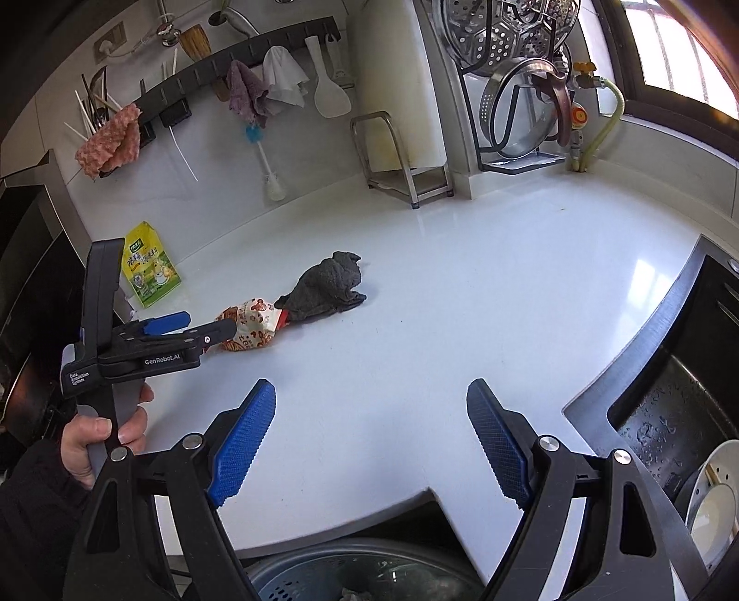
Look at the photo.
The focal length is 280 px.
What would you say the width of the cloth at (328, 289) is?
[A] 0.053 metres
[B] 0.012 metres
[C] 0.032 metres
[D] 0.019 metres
[A] 0.053 metres
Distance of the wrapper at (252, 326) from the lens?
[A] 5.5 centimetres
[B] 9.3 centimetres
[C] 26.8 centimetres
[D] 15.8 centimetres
[C] 26.8 centimetres
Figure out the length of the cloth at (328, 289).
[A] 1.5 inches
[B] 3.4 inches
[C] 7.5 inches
[B] 3.4 inches
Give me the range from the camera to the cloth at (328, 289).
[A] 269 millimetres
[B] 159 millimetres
[A] 269 millimetres
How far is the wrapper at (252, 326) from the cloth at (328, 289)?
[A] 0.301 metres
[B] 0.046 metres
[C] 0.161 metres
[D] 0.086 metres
[D] 0.086 metres
